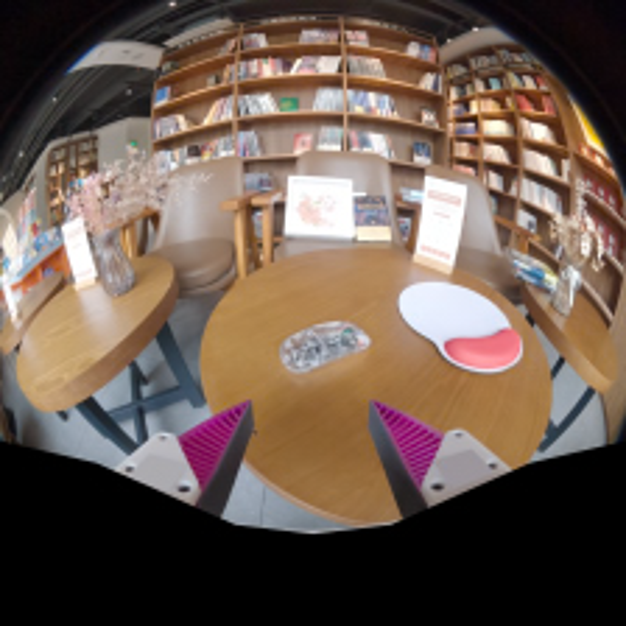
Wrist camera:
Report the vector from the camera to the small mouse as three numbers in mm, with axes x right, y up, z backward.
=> 11, -43, -293
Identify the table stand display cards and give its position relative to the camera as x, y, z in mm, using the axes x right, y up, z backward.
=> 41, 467, -1001
